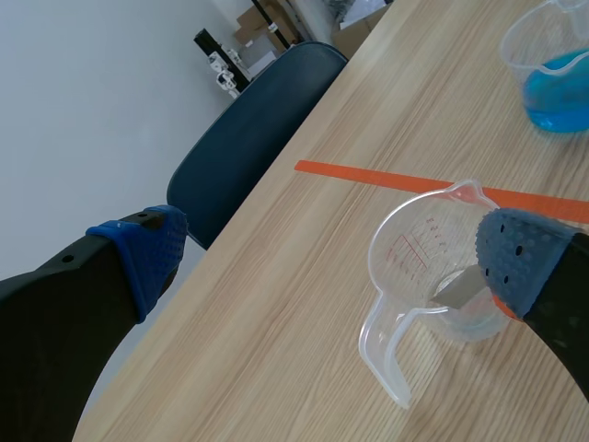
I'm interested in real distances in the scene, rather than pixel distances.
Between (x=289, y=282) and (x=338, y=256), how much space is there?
0.066m

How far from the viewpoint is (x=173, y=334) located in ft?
1.623

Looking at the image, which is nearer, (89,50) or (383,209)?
(383,209)

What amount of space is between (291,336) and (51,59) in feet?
3.988

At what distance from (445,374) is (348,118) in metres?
0.395

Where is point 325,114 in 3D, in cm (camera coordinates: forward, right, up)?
(59.8, 4.6, 18.7)

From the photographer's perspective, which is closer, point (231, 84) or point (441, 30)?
point (441, 30)

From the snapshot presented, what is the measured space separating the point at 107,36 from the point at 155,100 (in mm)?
269

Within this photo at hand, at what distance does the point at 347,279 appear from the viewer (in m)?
0.374

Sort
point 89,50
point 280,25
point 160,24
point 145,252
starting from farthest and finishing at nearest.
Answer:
point 280,25 → point 160,24 → point 89,50 → point 145,252

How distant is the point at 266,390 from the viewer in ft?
1.160

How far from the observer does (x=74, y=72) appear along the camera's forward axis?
1151 millimetres

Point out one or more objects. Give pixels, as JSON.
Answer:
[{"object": "clear beaker", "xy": [406, 241]}]

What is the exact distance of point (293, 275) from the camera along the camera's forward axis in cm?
42.5

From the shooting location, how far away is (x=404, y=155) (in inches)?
16.99

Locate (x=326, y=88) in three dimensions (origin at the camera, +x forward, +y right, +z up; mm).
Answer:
(671, 53, 258)

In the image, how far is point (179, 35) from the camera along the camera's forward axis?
1713 mm

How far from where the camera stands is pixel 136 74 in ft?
4.519
